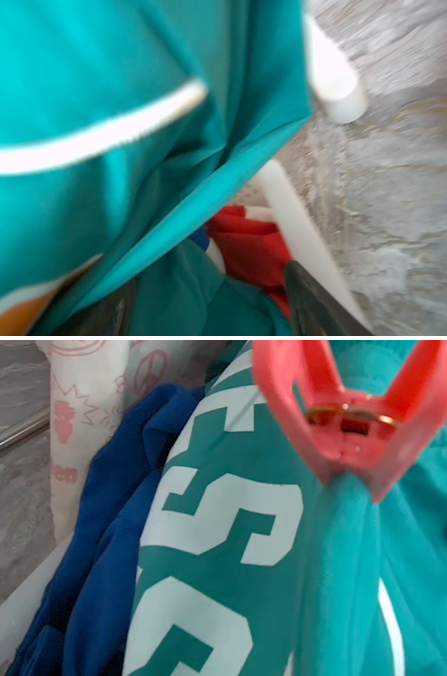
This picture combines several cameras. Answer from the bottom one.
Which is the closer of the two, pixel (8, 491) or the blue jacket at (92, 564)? The blue jacket at (92, 564).
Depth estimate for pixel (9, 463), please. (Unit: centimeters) 41.4 cm.
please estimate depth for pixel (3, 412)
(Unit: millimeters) 446 mm.
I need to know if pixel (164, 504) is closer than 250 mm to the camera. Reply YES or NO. YES.
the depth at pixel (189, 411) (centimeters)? 23.8 cm.
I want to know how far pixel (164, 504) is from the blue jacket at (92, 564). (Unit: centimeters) 7.8 cm.
